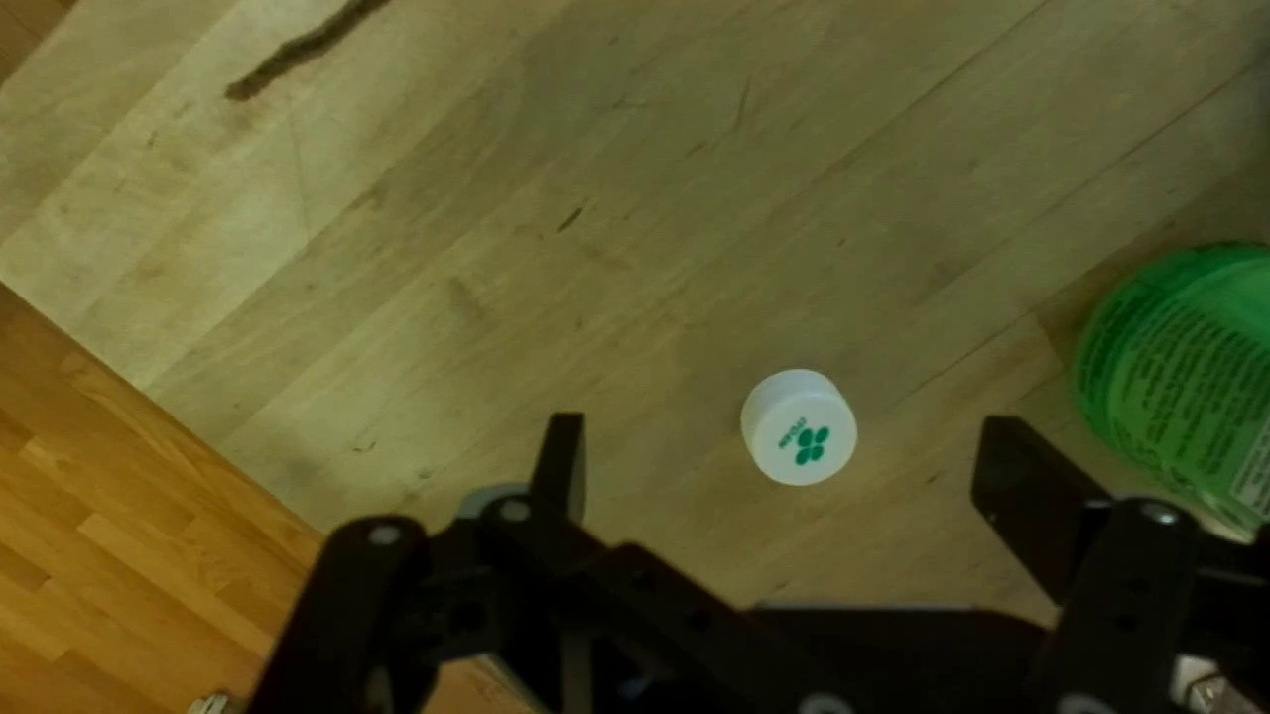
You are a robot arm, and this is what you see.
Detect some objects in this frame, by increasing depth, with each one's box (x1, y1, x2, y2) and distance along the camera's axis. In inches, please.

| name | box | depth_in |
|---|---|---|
| green plastic container | [1074, 244, 1270, 532] | 6.8 |
| white bottle cap | [741, 369, 858, 485] | 7.8 |

